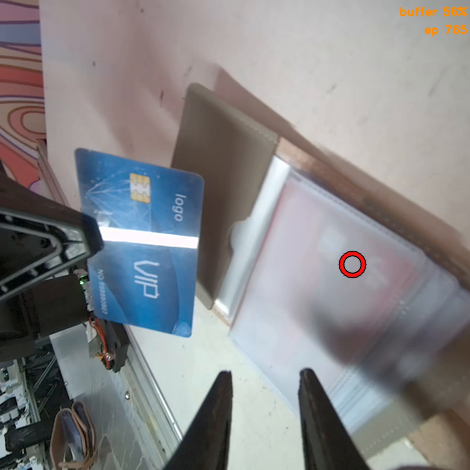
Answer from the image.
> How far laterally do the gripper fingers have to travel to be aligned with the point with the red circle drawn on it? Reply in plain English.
About 3.1 cm right.
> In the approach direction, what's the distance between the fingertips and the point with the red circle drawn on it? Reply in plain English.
1.6 cm.
